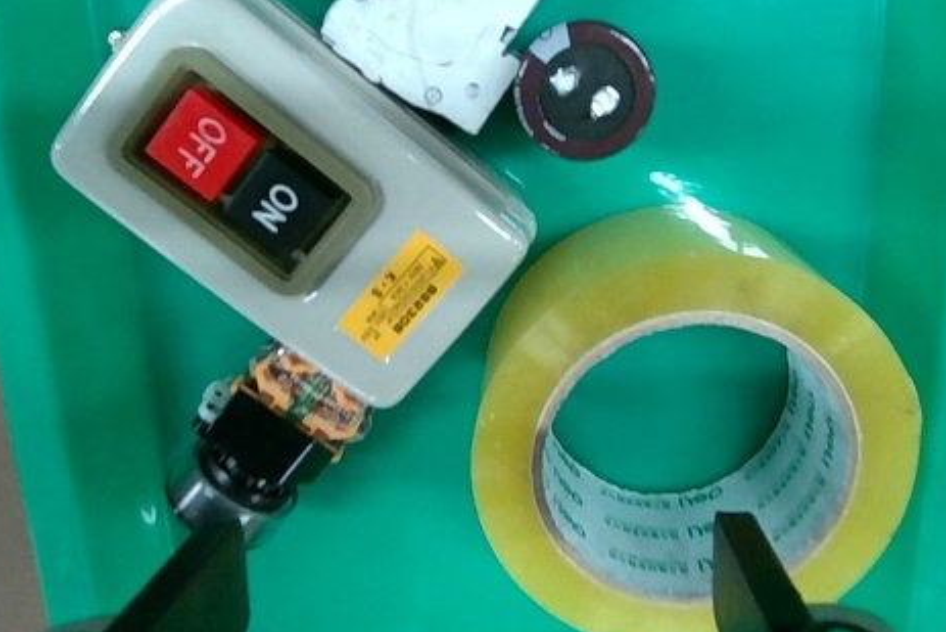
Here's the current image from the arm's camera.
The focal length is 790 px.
Input: If a hand at the photo's centre retreats from the grey switch box at (x=293, y=209), does it go left or right?
Output: right
Input: Could the gripper sweep through the whole right half of the photo and hit the part of the grey switch box at (x=293, y=209)?
Output: no
